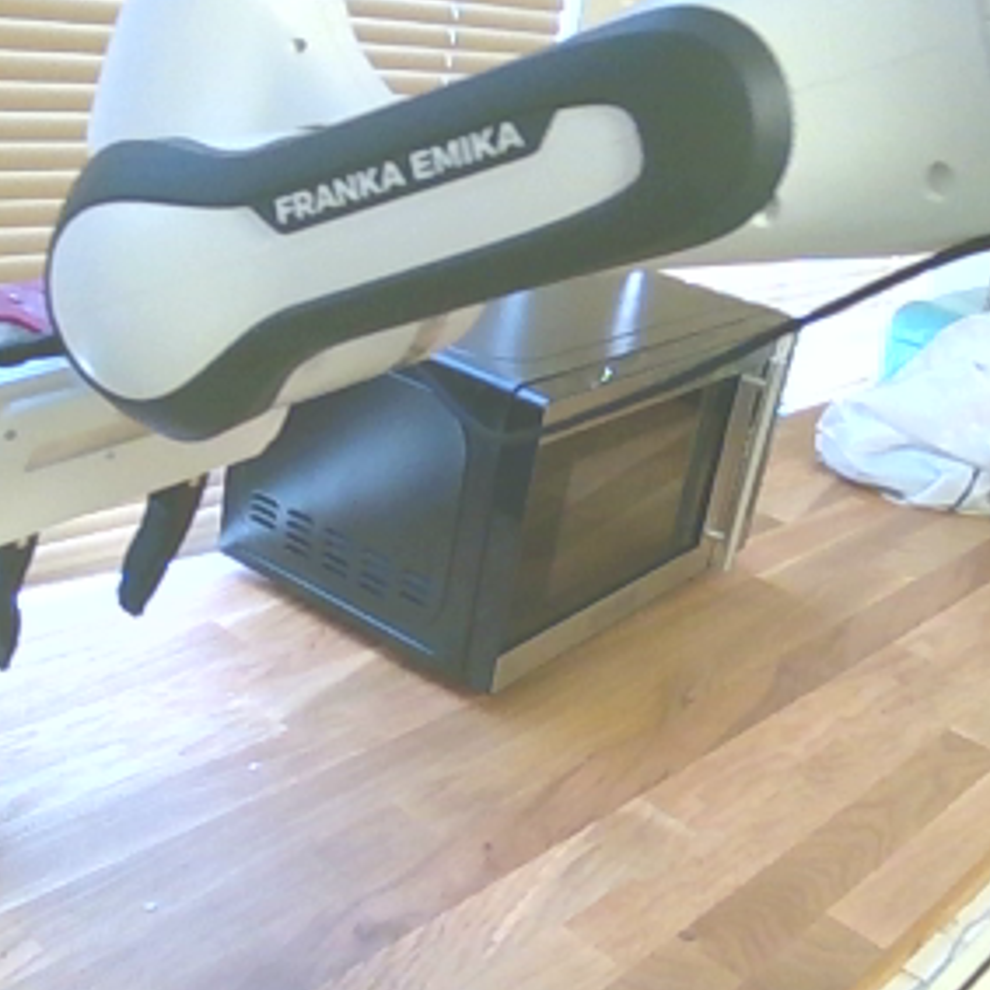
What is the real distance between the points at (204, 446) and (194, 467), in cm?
1.2
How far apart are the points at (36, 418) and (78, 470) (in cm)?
4.8
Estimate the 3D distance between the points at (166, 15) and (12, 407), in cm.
16.2
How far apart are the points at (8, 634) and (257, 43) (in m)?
0.30
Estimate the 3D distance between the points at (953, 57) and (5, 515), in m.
0.41
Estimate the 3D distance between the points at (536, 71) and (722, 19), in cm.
4.9
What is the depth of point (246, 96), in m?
0.52
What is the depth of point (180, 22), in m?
0.51
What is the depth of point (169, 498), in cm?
70.3
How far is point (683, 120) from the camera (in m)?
0.35
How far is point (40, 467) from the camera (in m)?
0.59
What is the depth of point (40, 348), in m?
0.56
